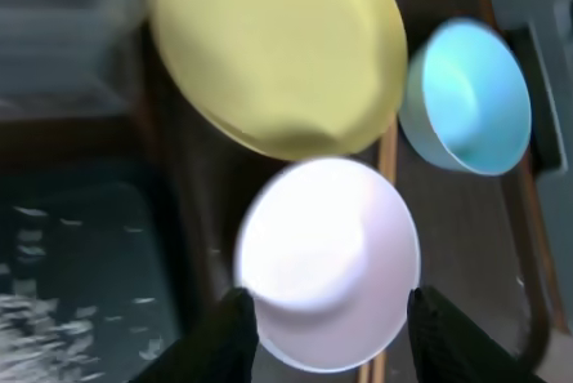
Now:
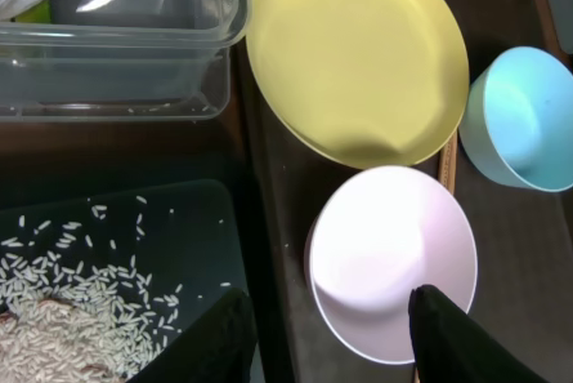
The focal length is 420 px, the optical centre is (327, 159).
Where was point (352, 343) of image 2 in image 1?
[285, 351]
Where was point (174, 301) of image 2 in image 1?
[86, 325]
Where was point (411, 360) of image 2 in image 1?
[359, 363]
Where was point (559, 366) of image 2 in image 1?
[498, 342]
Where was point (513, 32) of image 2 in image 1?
[450, 7]
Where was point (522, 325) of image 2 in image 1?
[463, 307]
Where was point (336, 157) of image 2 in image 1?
[265, 150]
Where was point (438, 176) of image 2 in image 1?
[377, 163]
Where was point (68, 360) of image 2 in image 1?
out of view
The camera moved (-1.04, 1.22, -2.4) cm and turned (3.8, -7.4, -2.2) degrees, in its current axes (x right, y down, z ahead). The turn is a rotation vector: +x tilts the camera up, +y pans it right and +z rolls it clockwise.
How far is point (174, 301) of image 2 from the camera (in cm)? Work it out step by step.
Same point in image 1: (86, 325)
Lens distortion: small
Without the rotation = (86, 325) rotated by (-3.8, 7.4, 2.2) degrees = (142, 338)
Shift in y = 338 - 301 = 37 px
Pixels from centre = 338 - 159 = 179 px
Depth = (focal length × move down - pixels from centre × move ahead) / shift = (420 × 1.22 - 179 × (-2.4)) / 37 = (512.4 - (-429.6)) / 37 = 942 / 37 = 25.5 cm
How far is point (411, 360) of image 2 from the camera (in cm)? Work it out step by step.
Same point in image 1: (359, 363)
Lens distortion: small
Without the rotation = (359, 363) rotated by (-3.8, 7.4, 2.2) degrees = (408, 405)
Shift in y = 405 - 360 = 45 px
Pixels from centre = 405 - 159 = 246 px
Depth = (focal length × move down - pixels from centre × move ahead) / shift = (420 × 1.22 - 246 × (-2.4)) / 45 = (512.4 - (-590.4)) / 45 = 1102.8 / 45 = 24.5 cm
